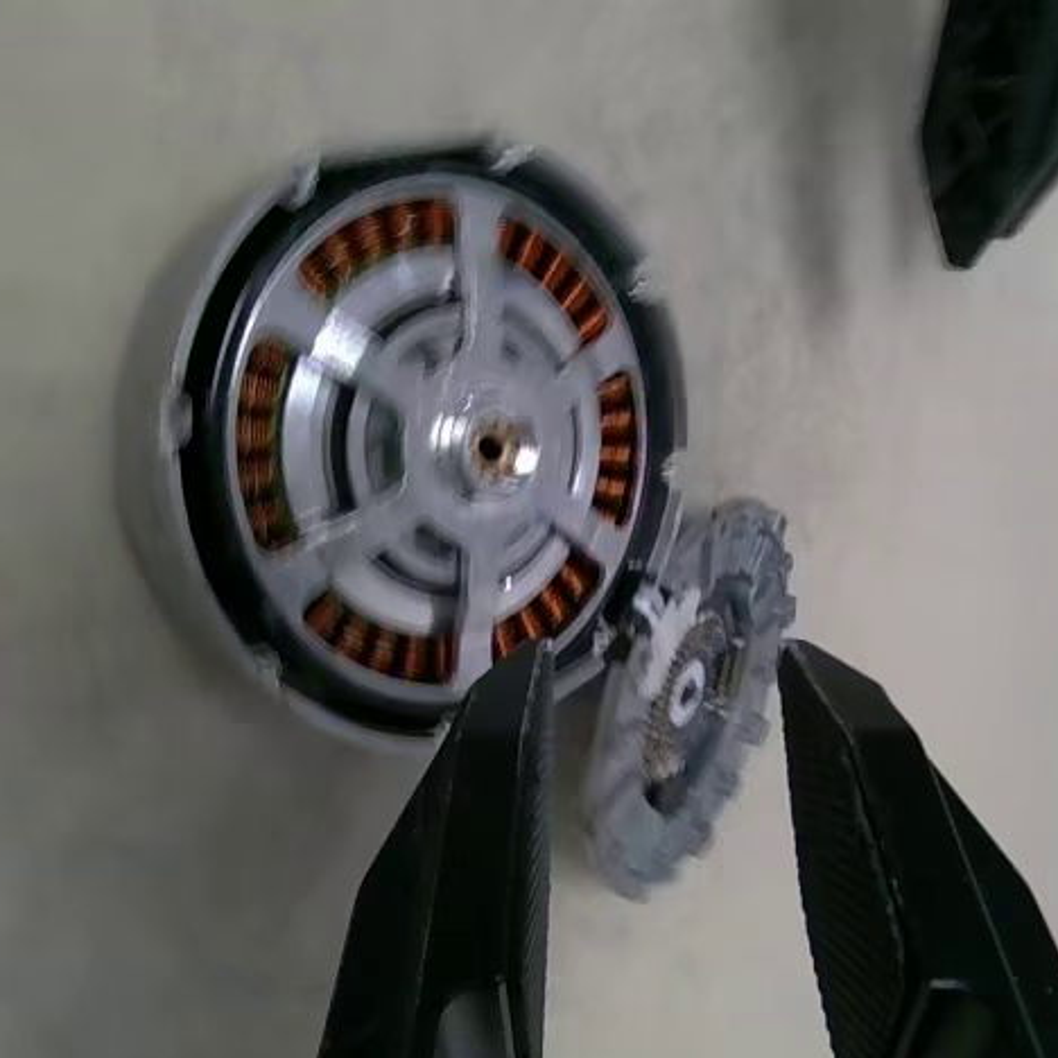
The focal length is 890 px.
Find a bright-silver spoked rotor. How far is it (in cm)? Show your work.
Pixel: (451, 428)
Edges: (436, 175), (436, 701)
Size in the image = 701 - 175 = 526 px
Real size: about 6.9 cm
Distance from the camera = focal length * real size / size in the image = 890 * 6.9 / 526 = 11.7 cm
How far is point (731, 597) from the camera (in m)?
0.162
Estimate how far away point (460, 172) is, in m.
0.117
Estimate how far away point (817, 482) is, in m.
0.207
